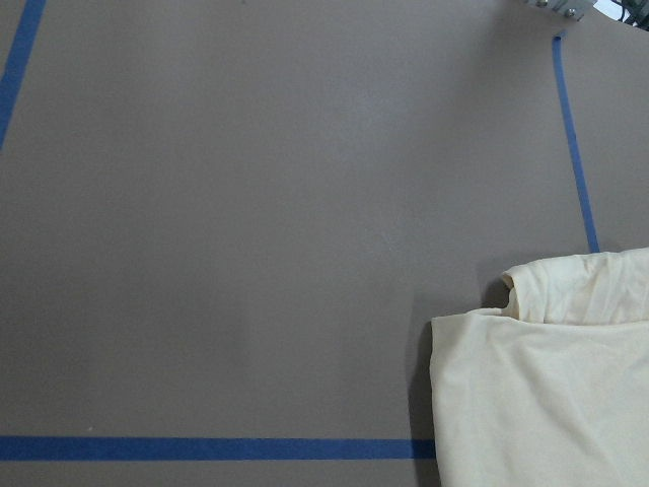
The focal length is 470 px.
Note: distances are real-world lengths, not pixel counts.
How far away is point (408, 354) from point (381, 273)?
0.051 m

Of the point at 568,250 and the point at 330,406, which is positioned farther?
the point at 568,250

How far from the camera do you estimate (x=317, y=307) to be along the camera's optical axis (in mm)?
269

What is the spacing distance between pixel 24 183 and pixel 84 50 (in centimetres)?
8.9

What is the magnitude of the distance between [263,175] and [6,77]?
14.6 cm

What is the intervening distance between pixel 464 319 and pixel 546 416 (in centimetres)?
7.8

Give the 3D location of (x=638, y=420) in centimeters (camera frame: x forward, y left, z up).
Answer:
(31.2, -20.9, -11.6)

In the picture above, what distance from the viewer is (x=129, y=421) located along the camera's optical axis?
0.721 feet

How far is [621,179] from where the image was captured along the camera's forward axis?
15.57 inches

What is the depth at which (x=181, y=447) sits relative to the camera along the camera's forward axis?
223 millimetres

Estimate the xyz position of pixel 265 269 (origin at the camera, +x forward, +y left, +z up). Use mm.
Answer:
(266, 34, -13)

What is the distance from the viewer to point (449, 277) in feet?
1.004

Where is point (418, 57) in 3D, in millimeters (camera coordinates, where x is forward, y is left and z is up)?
(362, -72, 145)

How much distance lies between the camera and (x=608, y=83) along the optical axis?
434 mm

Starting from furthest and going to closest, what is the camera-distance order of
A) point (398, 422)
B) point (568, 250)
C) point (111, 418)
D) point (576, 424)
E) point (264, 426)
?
point (568, 250)
point (576, 424)
point (398, 422)
point (264, 426)
point (111, 418)

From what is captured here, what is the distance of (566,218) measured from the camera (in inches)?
14.11

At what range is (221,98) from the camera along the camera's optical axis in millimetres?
292

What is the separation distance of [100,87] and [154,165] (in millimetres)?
56

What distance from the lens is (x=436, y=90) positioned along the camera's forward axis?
1.170 feet

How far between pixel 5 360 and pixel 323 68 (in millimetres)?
254

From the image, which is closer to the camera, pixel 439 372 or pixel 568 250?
pixel 439 372

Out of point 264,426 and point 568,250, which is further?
point 568,250

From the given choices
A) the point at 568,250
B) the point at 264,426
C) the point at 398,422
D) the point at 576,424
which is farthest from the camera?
the point at 568,250
